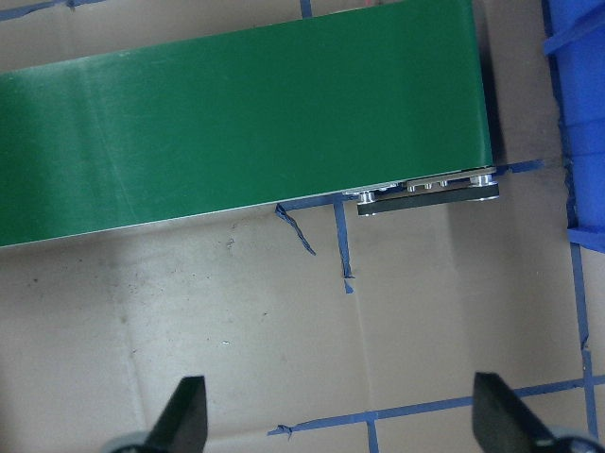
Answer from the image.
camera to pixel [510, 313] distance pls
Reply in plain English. 46 centimetres from the camera.
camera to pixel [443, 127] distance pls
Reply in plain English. 37 centimetres from the camera.
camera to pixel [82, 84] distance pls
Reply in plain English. 38 centimetres from the camera.
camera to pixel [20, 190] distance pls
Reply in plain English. 38 centimetres from the camera.
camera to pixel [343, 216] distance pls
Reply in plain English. 46 centimetres from the camera.
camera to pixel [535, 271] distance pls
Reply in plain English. 46 centimetres from the camera.
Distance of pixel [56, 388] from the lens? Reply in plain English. Approximately 48 centimetres.
